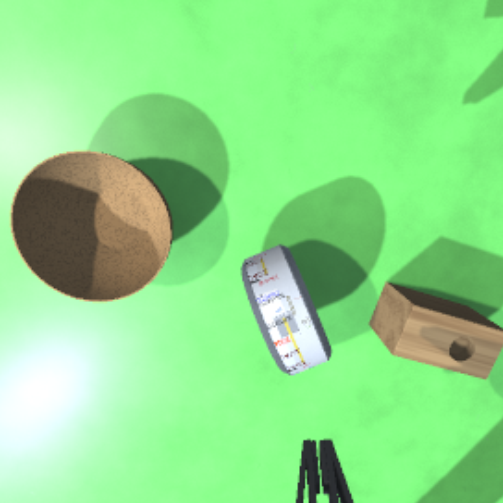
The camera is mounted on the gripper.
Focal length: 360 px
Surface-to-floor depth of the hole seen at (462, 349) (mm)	10mm
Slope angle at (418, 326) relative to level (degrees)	1°
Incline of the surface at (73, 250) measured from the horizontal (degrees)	54°
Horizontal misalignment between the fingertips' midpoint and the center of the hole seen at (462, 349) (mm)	136mm
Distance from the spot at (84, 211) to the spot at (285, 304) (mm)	164mm
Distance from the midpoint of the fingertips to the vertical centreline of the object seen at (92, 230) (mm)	127mm
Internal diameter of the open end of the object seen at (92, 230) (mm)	91mm
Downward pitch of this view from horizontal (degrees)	76°
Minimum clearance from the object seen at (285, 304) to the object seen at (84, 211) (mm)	47mm
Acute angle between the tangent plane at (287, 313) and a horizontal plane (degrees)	19°
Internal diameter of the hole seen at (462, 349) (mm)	20mm
